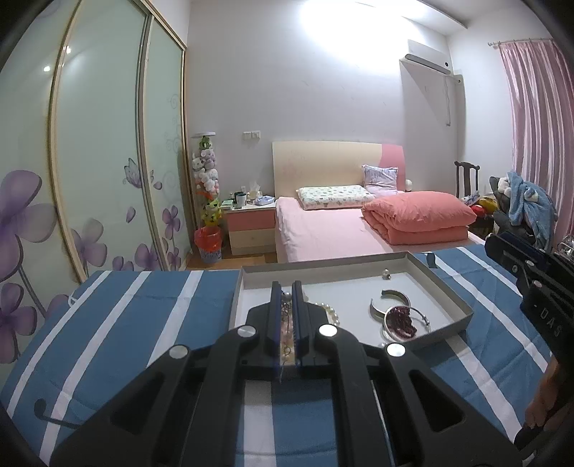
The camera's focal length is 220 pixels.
[request] What's the distance from my viewpoint to the point at column 160, row 119?
A. 2.31 m B. 1.38 m
[reply] B
[request] What's the distance from my viewpoint to the point at column 452, row 232?
A. 1.12 m B. 2.08 m
[reply] A
[request] What's the distance from my viewpoint to the point at column 384, row 322?
A. 0.44 m B. 0.26 m C. 0.74 m
[reply] B
[request] What's the distance from my viewpoint to the point at column 405, row 74?
A. 4.50 m B. 2.89 m C. 1.86 m
[reply] C
[request] What's the distance from my viewpoint to the point at column 359, row 176?
A. 10.43 m B. 4.76 m C. 2.17 m D. 22.86 m
[reply] C
[request] What's the distance from my viewpoint to the point at column 361, row 183?
A. 2.19 m B. 3.63 m
[reply] A
[request] Distance of the point at column 377, row 322 from the lens?
A. 0.44 m B. 0.27 m C. 1.14 m D. 0.71 m
[reply] B
